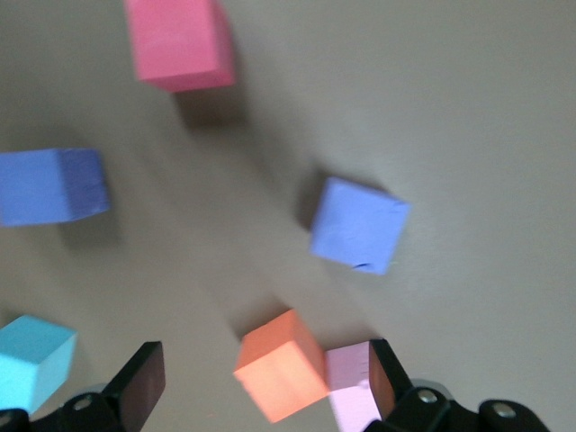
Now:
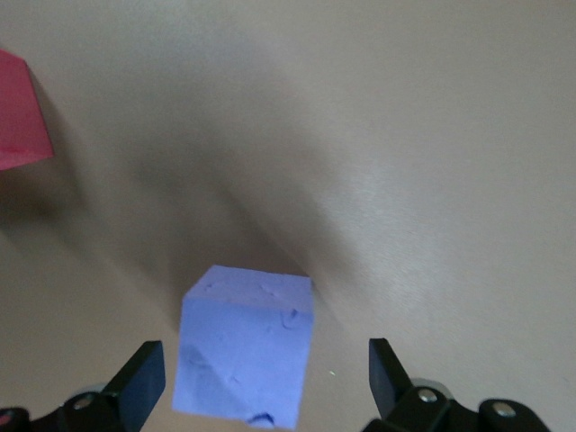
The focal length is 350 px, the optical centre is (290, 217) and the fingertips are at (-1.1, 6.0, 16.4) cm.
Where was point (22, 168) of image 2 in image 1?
[215, 89]
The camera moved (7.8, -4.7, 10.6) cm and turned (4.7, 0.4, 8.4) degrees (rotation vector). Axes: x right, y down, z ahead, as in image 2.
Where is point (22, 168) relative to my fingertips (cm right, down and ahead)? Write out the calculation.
In image 1: (215, 89)
Lens distortion: small
Without the rotation = (215, 89) rotated by (-4.7, -0.4, -8.4) degrees = (199, 132)
Shift in x = 199 - 22 = 177 px
Pixels from centre = 199 - 290 = -91 px
Depth = (focal length * move right - pixels from centre * move ahead) / shift = (350 * 7.8 - (-91) * 10.6) / 177 = (2730 - (-964.6)) / 177 = 3694.6 / 177 = 20.9 cm
Right of the camera ~ -16.2 cm
Down from the camera ~ -3.0 cm
From the fingertips = (right, down, depth) - fingertips = (-16.2, -3.0, 20.9) - (-1.1, 6.0, 16.4) = (-15.1, -9.0, 4.5) cm
Would closing now pinch that exact spot? no
